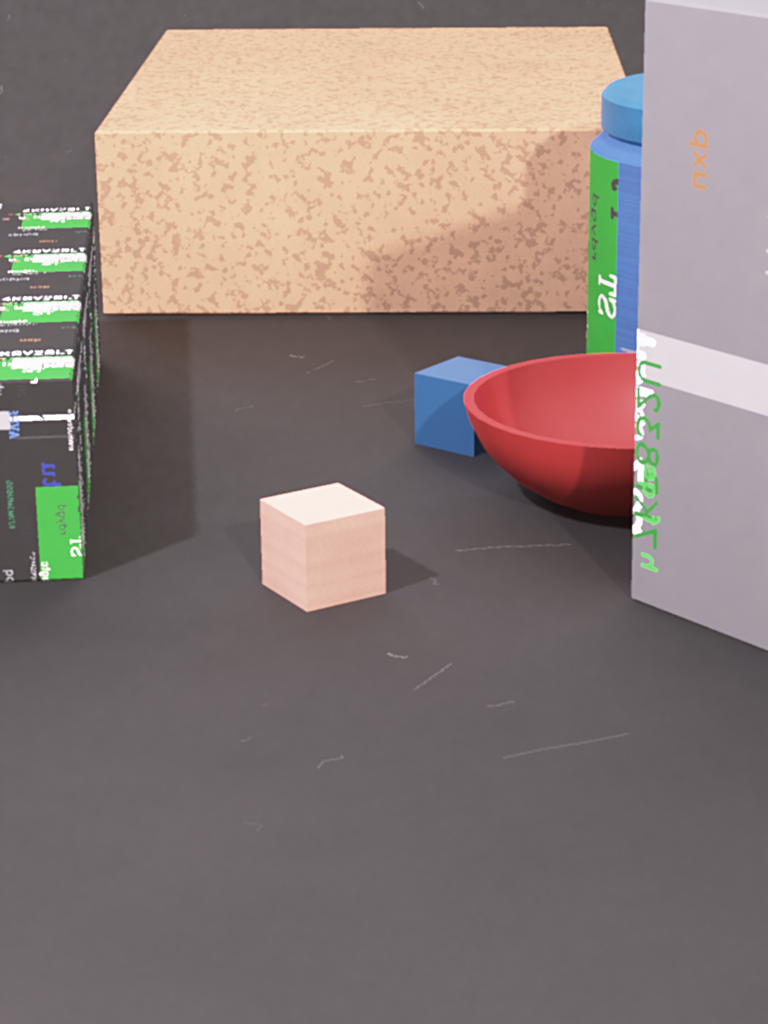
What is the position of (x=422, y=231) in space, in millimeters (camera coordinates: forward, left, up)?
(961, -15, 107)

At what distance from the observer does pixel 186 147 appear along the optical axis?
952mm

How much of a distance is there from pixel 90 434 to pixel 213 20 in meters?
0.946

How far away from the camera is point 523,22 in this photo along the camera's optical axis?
1.670 metres

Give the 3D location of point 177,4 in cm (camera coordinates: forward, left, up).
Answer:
(176.6, 14.5, 35.7)

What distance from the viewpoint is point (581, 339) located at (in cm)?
93.7

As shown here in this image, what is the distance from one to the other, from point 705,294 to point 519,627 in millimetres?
102

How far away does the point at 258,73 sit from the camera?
1.069 metres

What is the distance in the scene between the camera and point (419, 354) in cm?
92.1

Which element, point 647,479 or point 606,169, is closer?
point 647,479

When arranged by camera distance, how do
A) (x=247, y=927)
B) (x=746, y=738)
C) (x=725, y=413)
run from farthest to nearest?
1. (x=725, y=413)
2. (x=746, y=738)
3. (x=247, y=927)

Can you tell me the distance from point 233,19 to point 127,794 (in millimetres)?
1188

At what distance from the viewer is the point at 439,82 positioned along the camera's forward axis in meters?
1.043

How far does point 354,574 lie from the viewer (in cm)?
68.8

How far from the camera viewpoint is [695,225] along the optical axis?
2.093ft

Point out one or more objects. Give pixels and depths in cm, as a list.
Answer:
- box (353, 171): 95.4 cm

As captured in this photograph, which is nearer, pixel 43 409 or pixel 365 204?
pixel 43 409

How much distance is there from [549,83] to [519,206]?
0.103 metres
